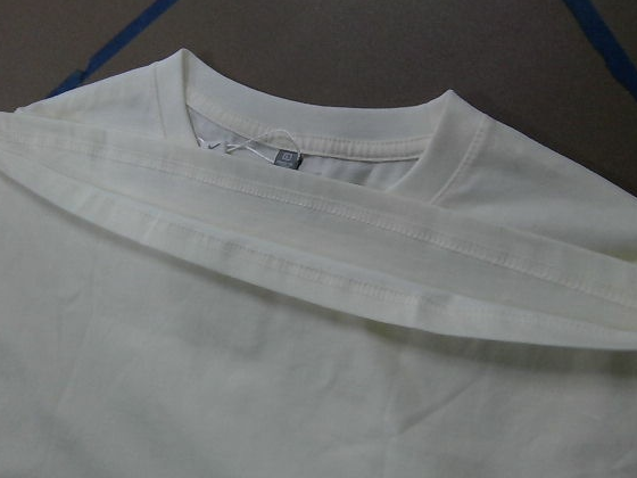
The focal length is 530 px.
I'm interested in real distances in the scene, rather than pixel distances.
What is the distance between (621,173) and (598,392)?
0.345 ft

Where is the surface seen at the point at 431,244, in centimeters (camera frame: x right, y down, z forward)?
(5.9, 0.3, 27.3)

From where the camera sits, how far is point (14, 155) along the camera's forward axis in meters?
0.375

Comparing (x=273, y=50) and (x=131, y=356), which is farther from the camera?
(x=131, y=356)

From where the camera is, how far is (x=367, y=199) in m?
0.287

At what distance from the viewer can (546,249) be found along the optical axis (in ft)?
0.824

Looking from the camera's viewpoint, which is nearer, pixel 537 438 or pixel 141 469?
pixel 537 438

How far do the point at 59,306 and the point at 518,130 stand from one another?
1.018ft

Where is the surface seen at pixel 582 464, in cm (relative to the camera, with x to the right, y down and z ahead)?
(12.6, 10.8, 24.5)

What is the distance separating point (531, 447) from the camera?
255mm

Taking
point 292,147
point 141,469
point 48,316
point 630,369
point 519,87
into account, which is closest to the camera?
point 630,369

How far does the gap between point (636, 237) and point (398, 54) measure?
5.94 inches

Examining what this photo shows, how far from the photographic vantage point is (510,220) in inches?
10.30

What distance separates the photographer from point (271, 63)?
31.0cm

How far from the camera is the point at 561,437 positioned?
250mm

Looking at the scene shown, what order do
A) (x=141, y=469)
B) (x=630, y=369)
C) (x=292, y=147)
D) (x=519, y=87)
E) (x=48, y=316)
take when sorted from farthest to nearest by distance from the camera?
(x=48, y=316) > (x=141, y=469) > (x=292, y=147) > (x=519, y=87) > (x=630, y=369)

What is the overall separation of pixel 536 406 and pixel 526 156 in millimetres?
124

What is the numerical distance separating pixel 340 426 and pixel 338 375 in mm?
28

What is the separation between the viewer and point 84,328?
35.4 centimetres

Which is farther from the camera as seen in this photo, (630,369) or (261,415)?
(261,415)

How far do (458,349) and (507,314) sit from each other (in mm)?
31

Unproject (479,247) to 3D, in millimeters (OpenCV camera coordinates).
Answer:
(81, 4, 264)

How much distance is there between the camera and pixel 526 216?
259 millimetres
